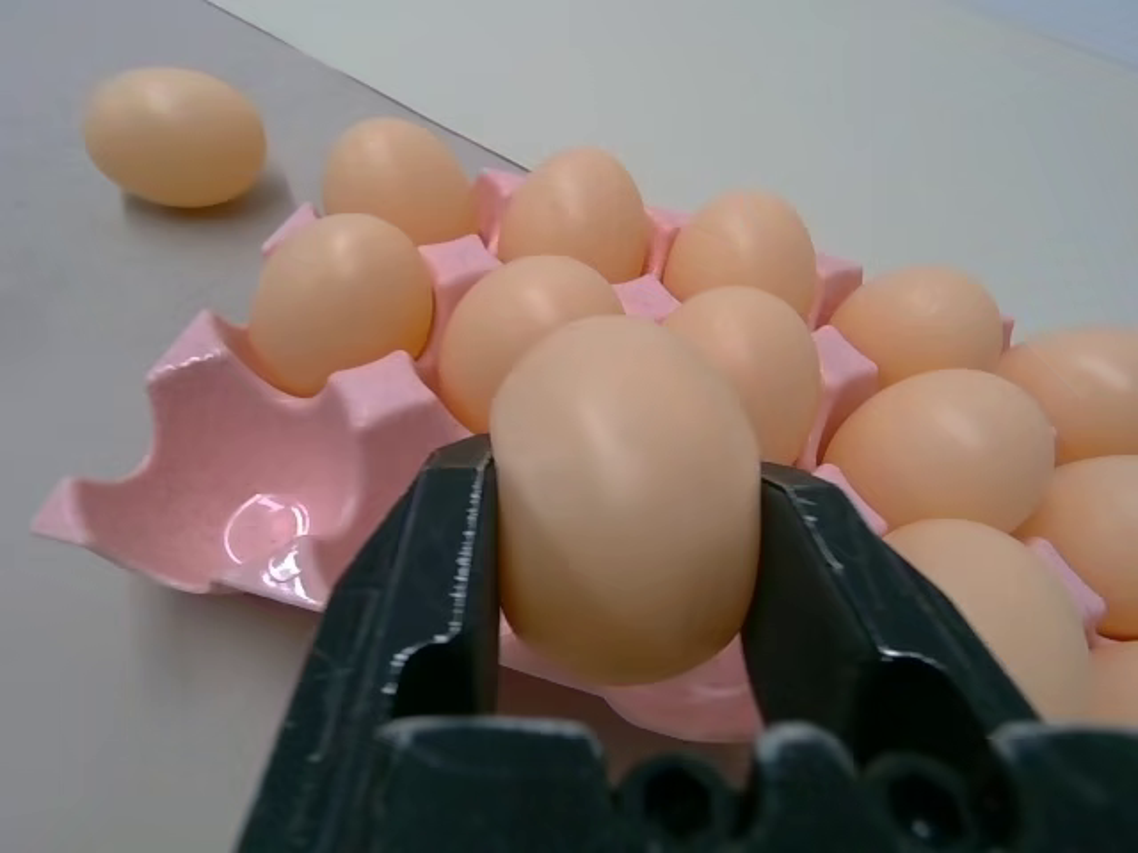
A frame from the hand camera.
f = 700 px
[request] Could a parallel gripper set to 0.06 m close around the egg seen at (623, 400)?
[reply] yes
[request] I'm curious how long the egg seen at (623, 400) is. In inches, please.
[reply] From one end to the other, the egg seen at (623, 400) is roughly 1.8 in.
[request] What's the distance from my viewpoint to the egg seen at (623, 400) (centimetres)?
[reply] The range from the camera to the egg seen at (623, 400) is 8.2 cm.
